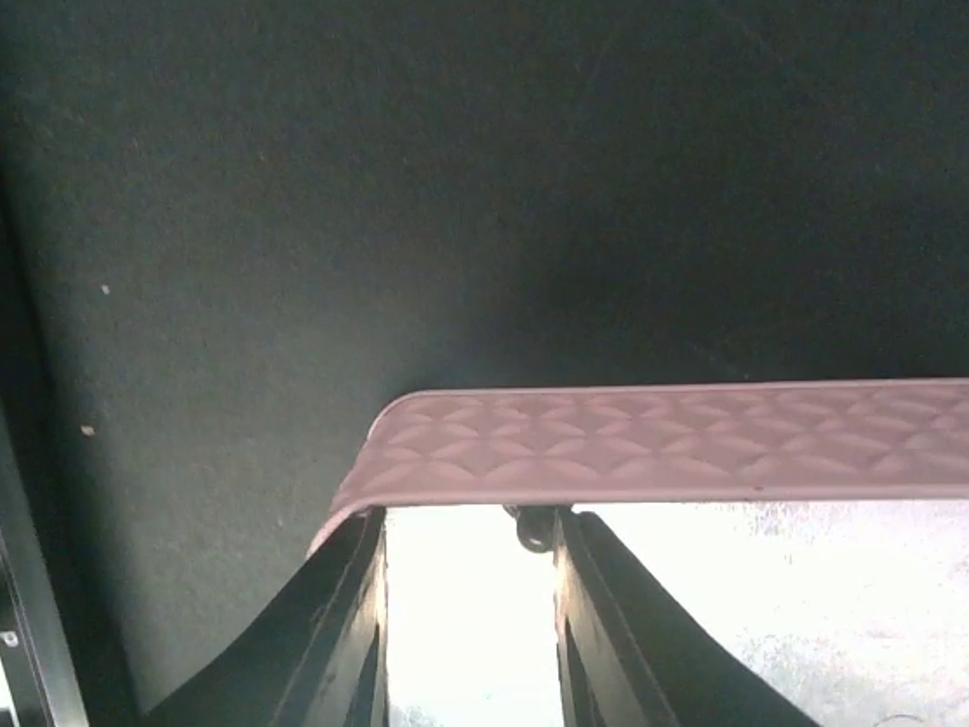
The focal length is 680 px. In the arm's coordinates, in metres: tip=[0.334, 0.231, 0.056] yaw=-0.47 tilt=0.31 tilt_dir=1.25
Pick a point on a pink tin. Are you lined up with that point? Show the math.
Pink tin: at (684, 440)
Spot straight below the gripper: (479, 440)
Gap right in the image ≈ 0.032 m
Gap up in the image ≈ 0.013 m
Image right, in the arm's axes = (cos(yaw), sin(yaw)) = (cos(-0.47), sin(-0.47)) = (0.892, -0.453)
Image up, in the arm's axes = (-sin(yaw), cos(yaw)) = (0.453, 0.892)
Move = gap right × image right + gap up × image up = 0.032 × (0.892, -0.453) + 0.013 × (0.453, 0.892) = (0.034, -0.003) m
Goal = tip + move = (0.334, 0.231) + (0.034, -0.003) = (0.368, 0.228) m
Distance to move = √(0.034² + (-0.003)²) = 0.034 m
Lined up (within 0.02 m)? 0.034 ≥ 0.02, so no
